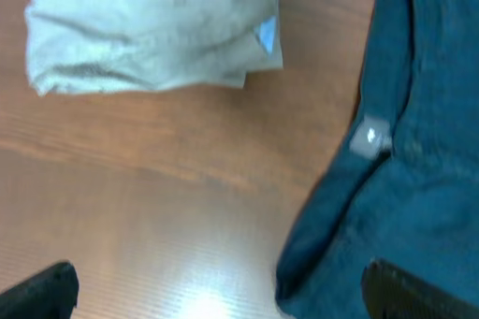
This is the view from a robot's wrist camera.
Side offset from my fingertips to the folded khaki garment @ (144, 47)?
82 millimeters left
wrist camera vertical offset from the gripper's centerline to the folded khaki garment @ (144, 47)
47 millimeters up
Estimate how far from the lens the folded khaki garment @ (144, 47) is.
327 millimeters
